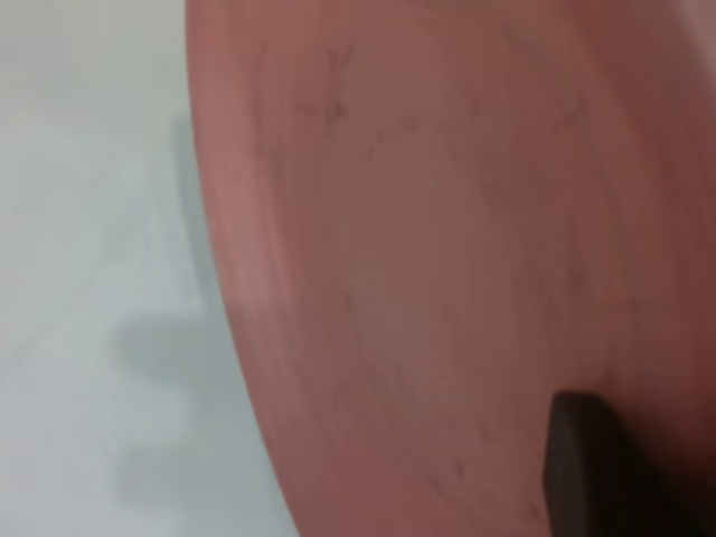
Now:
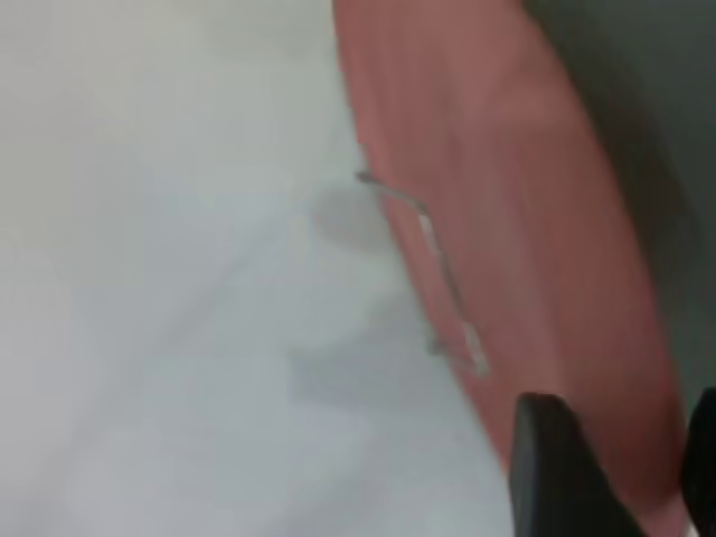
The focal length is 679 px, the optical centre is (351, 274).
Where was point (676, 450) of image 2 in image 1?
moved
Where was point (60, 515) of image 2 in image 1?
out of view
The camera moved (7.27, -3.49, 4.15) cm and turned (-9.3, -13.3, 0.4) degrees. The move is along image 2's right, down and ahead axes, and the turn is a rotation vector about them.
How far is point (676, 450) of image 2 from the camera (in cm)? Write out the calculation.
Match in image 1: it moved, so can't triangulate
Estimated depth ≈ 13.1 cm
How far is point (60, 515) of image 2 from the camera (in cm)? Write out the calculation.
Match in image 1: out of view, so can't triangulate
Estimated depth ≈ 31.5 cm
